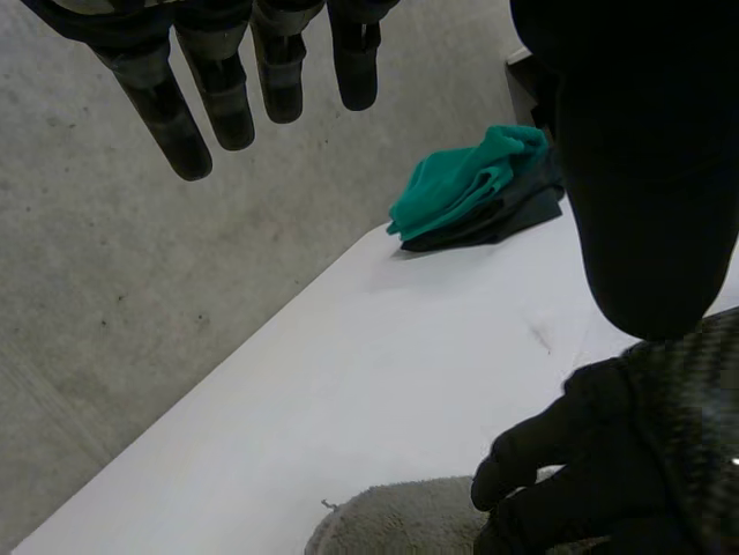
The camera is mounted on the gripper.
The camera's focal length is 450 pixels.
**Question:** How do the spot at (463, 109) and the spot at (43, 75) compare, which is closer to the camera? Reply in plain English.
**Answer:** That's the spot at (43, 75).

**Question:** How do the spot at (373, 124) and the spot at (64, 443) compare, which is closer to the camera? Reply in plain English.
**Answer:** That's the spot at (64, 443).

**Question:** How do the spot at (51, 526) and the spot at (440, 118) compare, which is closer to the camera? Reply in plain English.
**Answer:** That's the spot at (51, 526).

**Question:** Distance from camera to the spot at (68, 221): does it exceed 39 inches? Return a boolean.
**Answer:** false

